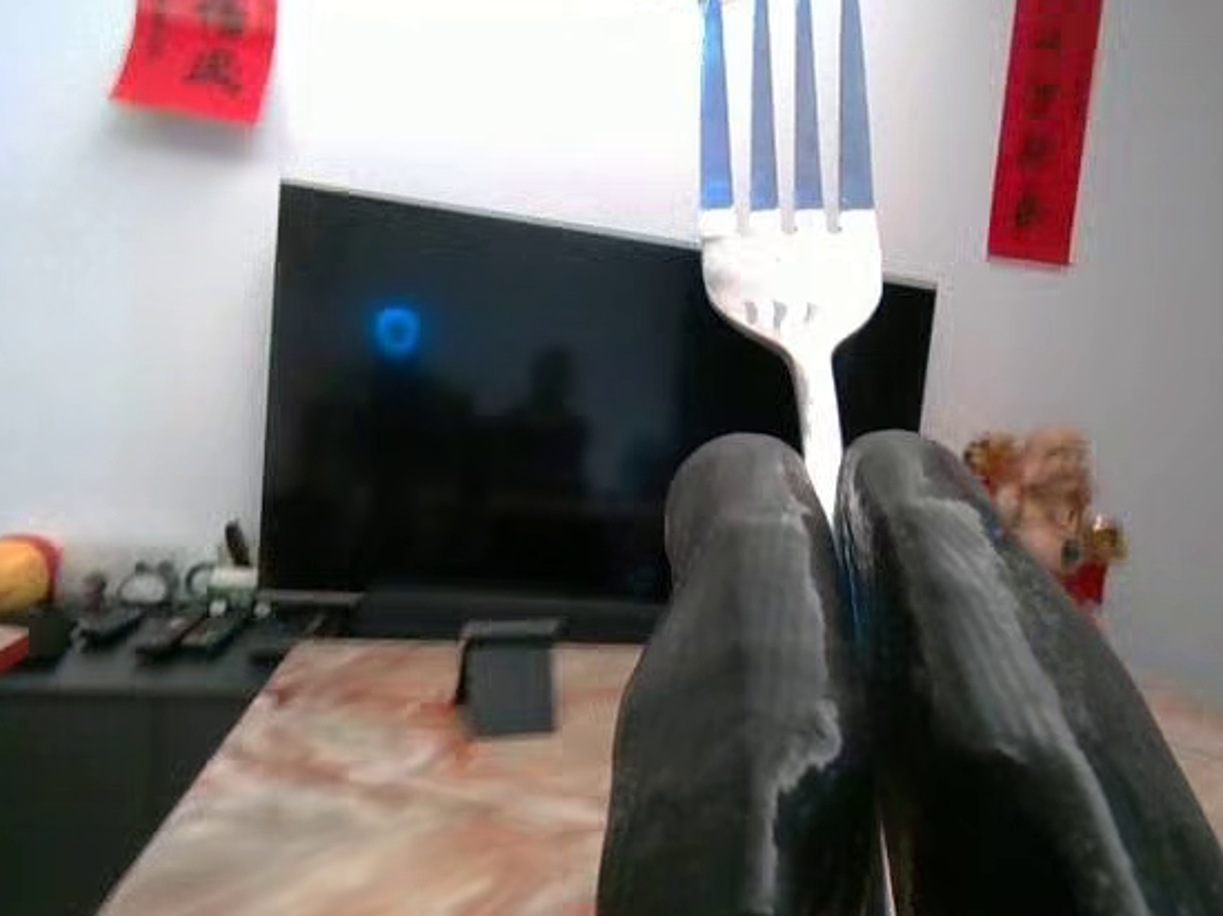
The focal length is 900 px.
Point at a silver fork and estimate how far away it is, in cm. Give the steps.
Location: (801, 287)
Edge pixels: (704, 254), (877, 243)
Apparent span = sqrt((877 - 704)^2 + (254 - 243)^2) = 173 px
Actual span: about 2.3 cm
Depth = focal length * actual span / apparent span = 900 * 2.3 / 173 = 12.0 cm
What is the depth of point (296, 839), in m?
0.476
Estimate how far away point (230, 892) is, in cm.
42.7
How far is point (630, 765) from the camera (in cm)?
6.6
